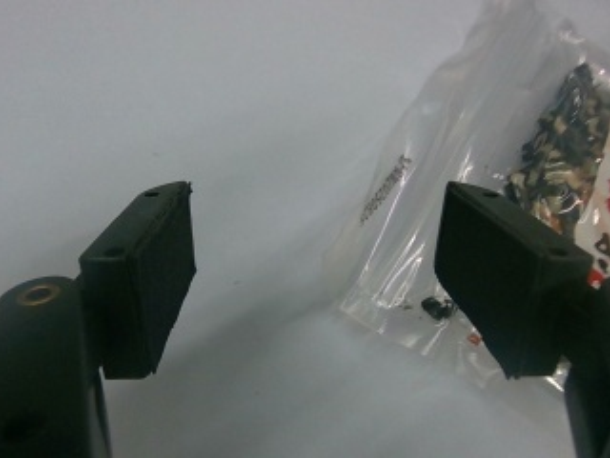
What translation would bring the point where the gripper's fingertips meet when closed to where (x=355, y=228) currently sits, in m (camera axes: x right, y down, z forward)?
(0.017, 0.004, 0.041)

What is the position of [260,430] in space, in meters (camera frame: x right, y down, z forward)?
(-0.013, 0.057, 0.117)

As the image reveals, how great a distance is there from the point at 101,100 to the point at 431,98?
0.441 ft

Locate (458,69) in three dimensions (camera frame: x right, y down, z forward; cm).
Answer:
(7.0, -7.3, 19.1)

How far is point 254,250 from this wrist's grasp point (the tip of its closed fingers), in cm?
3.8

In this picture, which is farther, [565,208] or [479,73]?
[479,73]

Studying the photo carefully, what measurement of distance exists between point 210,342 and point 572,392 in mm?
91

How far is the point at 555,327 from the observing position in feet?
0.257

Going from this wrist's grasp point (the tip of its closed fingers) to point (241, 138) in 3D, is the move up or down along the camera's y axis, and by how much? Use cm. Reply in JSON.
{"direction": "up", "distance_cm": 3.0}

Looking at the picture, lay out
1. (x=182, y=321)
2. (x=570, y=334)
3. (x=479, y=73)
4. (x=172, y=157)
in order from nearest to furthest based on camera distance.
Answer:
1. (x=570, y=334)
2. (x=182, y=321)
3. (x=172, y=157)
4. (x=479, y=73)

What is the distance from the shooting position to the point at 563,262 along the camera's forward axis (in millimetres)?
75

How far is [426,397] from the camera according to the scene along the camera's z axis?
0.131m

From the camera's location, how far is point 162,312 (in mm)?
82

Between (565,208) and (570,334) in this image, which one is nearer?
(570,334)

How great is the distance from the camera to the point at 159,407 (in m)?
0.114

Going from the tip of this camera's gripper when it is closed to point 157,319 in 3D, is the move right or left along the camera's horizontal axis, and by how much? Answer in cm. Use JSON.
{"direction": "left", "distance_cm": 2.9}

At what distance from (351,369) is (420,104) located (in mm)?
116

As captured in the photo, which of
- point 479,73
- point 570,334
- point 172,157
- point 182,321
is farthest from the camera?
point 479,73

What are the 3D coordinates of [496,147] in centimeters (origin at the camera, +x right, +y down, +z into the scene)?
(7.5, -3.2, 16.4)

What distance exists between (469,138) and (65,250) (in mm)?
152

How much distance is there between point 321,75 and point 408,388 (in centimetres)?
12.8

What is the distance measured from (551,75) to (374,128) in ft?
0.292

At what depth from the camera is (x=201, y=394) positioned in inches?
4.63

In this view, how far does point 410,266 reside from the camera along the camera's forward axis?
140 mm

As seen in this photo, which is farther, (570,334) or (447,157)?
(447,157)

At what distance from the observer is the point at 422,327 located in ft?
0.430

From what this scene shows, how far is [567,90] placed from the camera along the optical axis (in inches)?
7.32
